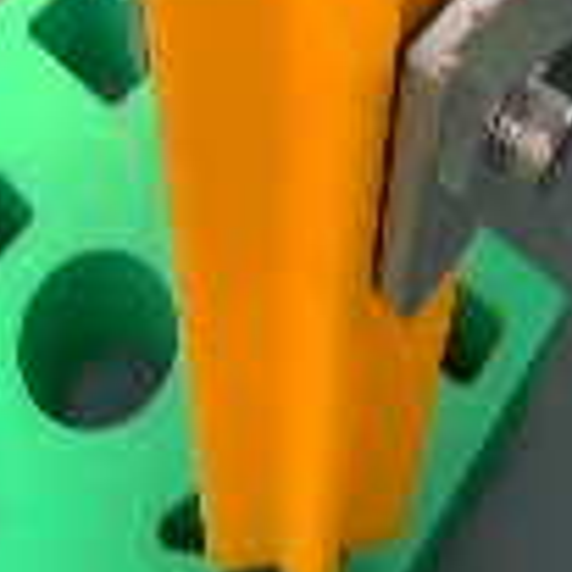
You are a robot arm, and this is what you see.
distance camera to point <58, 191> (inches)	12.0
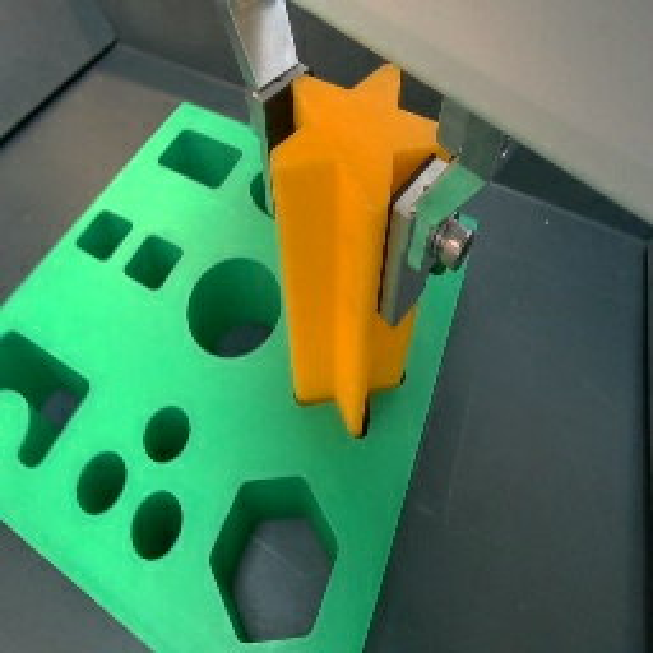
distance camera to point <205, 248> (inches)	9.4
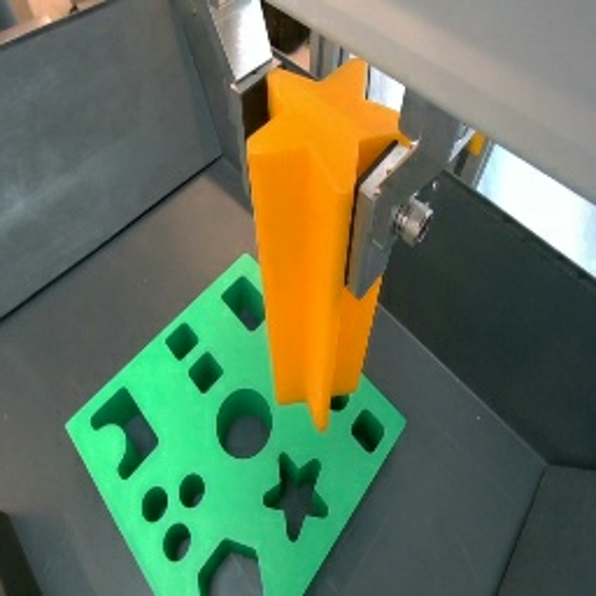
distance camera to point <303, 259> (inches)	5.8
